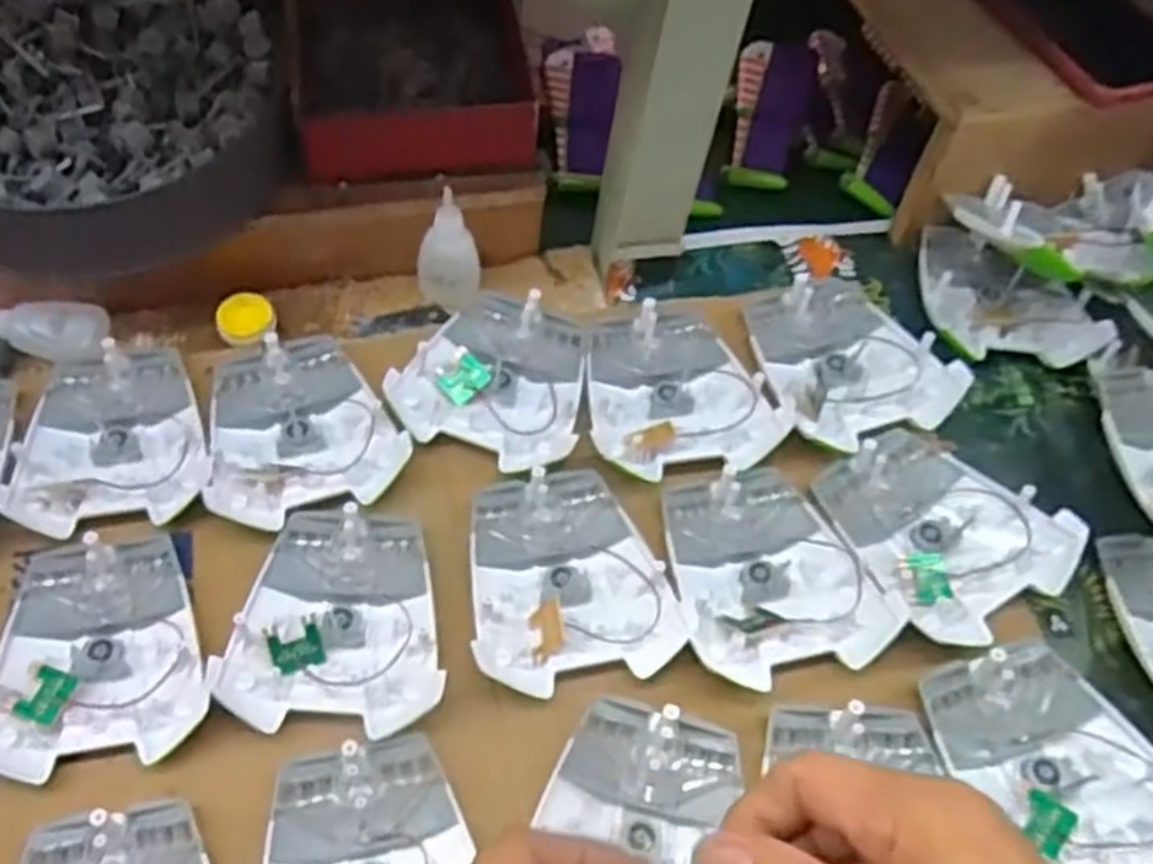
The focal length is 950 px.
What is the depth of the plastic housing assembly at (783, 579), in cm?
46.0
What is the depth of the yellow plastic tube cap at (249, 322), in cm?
54.6
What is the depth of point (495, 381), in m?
0.505
